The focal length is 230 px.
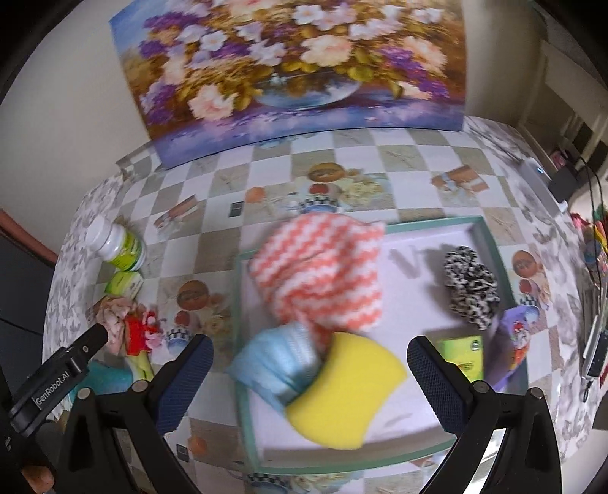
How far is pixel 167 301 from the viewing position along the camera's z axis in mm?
273

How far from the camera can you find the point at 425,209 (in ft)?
0.86

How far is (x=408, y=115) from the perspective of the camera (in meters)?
0.31

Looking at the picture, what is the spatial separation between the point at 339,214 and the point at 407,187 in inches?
5.09

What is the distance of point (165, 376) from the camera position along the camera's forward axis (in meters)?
0.07

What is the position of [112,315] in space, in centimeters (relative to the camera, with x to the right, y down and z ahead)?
(-26.6, 6.4, 23.0)

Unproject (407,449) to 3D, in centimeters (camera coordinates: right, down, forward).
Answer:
(10.0, 18.2, 16.5)

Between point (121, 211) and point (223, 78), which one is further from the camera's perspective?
point (121, 211)

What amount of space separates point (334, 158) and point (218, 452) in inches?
16.32

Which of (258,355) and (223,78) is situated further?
(223,78)

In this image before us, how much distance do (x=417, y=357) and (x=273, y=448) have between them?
7.61 inches

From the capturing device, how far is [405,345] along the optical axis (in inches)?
8.17

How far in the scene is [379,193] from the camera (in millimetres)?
279

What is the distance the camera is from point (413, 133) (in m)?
0.32

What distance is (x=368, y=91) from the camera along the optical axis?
0.28 metres

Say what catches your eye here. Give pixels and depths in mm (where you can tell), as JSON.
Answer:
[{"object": "teal-rimmed tray", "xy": [490, 243], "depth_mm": 208}, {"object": "orange-and-white cloth", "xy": [323, 274], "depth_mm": 218}, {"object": "purple packet", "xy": [512, 342]}, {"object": "light blue cloth", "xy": [277, 360], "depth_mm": 186}, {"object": "yellow sponge", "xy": [345, 387], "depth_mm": 162}, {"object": "flower painting", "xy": [296, 68], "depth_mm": 257}]

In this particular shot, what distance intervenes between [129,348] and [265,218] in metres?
0.25
